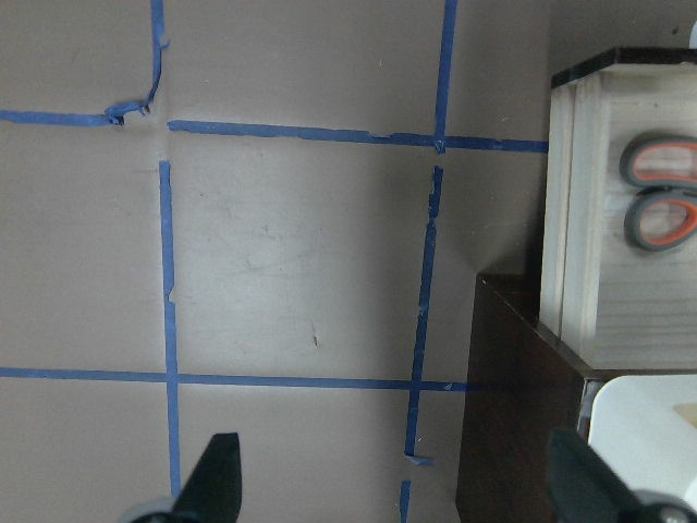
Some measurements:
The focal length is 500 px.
Is point column 591, row 242 in excess of 200 mm from the lens?
A) Yes
B) No
A) Yes
More than 700 mm between the camera and point column 8, row 429?
A) Yes
B) No
B) No
Depth estimate for point column 216, row 154, please.
A) 680 mm
B) 243 mm
C) 407 mm
C) 407 mm
Report the depth value at point column 188, row 416.
A) 833 mm
B) 432 mm
B) 432 mm
What distance is there between point column 8, row 429 and point column 680, row 19?
A) 1569 mm
B) 700 mm
C) 1048 mm
D) 2349 mm
B) 700 mm
